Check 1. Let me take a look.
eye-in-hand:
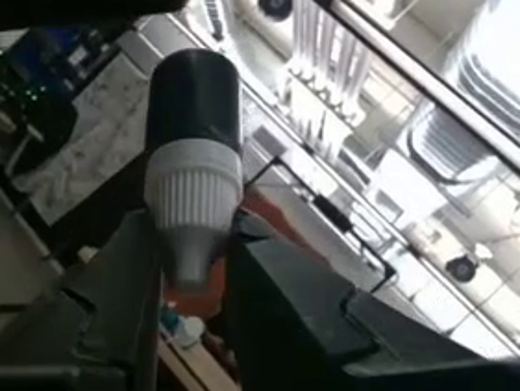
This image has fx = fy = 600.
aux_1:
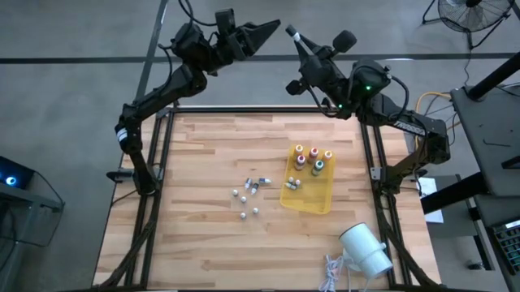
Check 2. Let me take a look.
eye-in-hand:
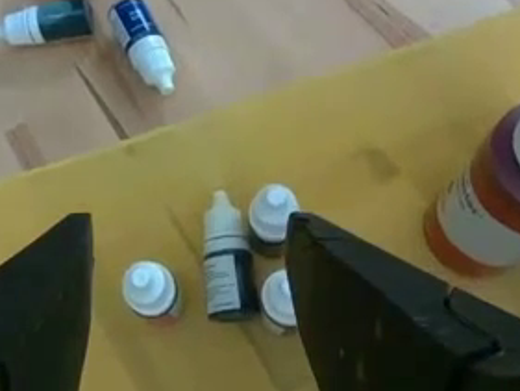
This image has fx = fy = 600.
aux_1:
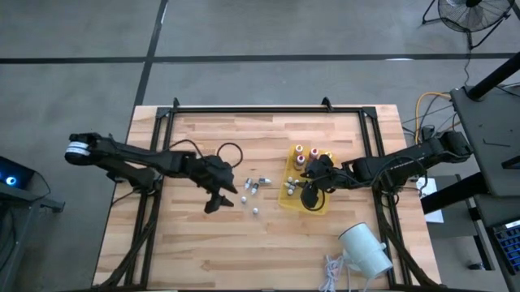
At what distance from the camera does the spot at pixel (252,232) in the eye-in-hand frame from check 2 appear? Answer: The depth is 23 centimeters.
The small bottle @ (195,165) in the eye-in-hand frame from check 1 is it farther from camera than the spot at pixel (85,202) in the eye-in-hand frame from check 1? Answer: No.
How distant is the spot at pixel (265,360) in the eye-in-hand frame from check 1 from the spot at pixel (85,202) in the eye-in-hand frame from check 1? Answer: Close to 476 centimeters.
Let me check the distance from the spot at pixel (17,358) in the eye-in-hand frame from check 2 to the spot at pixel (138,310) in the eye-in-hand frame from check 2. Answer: Somewhere around 14 centimeters.
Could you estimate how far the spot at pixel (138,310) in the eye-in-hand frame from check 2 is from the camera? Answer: Approximately 20 centimeters.
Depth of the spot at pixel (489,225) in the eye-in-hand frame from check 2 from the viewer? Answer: 19 centimeters from the camera.
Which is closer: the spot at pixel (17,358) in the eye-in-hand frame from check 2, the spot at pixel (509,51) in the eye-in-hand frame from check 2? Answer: Looks like the spot at pixel (17,358) in the eye-in-hand frame from check 2.
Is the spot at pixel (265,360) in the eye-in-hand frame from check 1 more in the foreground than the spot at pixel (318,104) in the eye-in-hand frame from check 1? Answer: Yes.
